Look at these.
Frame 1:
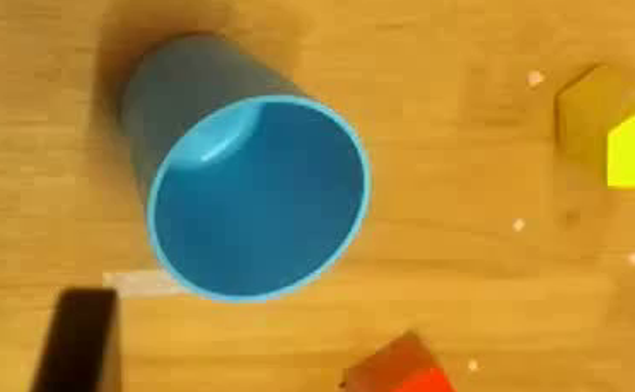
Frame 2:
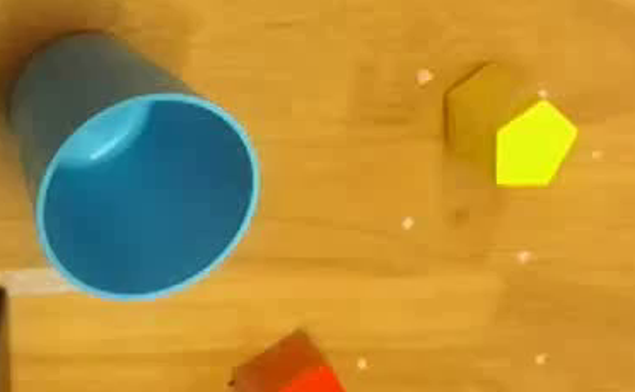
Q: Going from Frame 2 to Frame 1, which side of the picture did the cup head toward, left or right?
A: right
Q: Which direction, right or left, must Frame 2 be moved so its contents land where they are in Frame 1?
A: right
